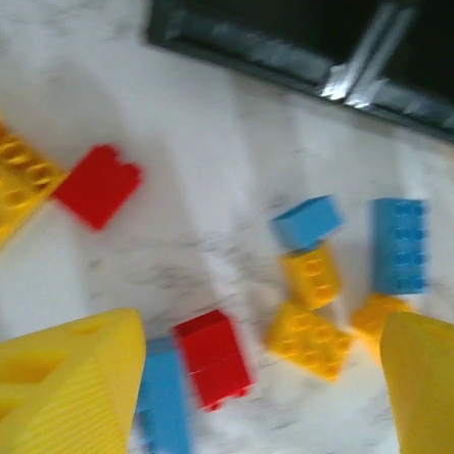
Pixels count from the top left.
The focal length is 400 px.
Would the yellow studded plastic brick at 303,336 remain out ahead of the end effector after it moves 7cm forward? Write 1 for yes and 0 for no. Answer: 1
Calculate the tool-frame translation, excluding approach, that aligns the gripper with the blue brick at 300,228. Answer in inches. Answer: Right by 0.8in / down by 2.0in.
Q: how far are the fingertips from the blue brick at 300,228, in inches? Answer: Approx. 5.4in.
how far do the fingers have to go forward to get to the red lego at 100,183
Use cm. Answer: Approx. 12.1cm.
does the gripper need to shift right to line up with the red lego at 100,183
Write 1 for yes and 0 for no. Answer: 0
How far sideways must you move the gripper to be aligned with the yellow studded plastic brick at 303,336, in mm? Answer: Right by 23mm.
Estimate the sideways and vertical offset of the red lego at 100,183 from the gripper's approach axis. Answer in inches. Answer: Left by 3.4in / down by 0.8in.
